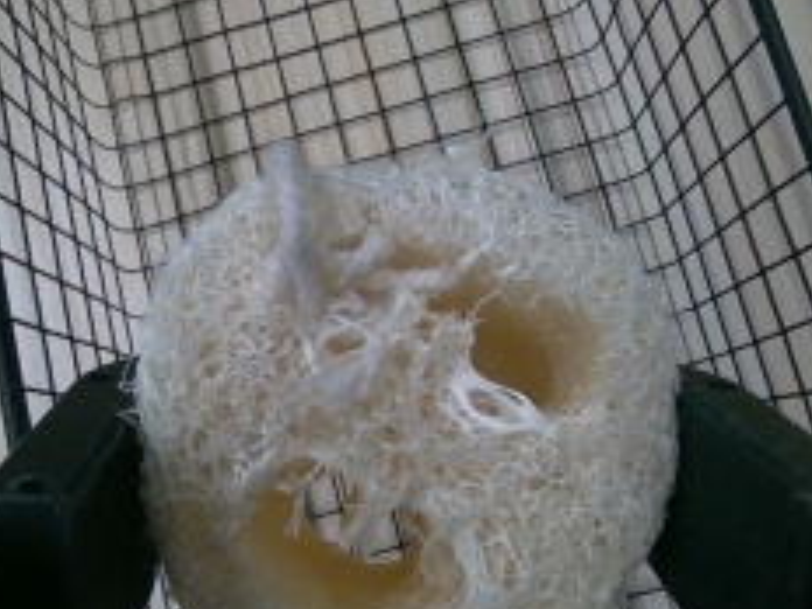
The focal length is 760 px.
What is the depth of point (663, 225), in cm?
20.3
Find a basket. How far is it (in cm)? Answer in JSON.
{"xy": [575, 50], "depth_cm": 21.3}
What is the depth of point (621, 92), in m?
0.209
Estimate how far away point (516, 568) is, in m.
0.076
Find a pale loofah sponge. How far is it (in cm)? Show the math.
Pixel: (404, 369)
Endpoints: (145, 430), (673, 430)
Apparent size = 673 − 145 = 528 px
Actual size ≈ 5.6 cm
Depth = focal length × actual size ÷ apparent size = 760 × 5.6 ÷ 528 = 8.1 cm
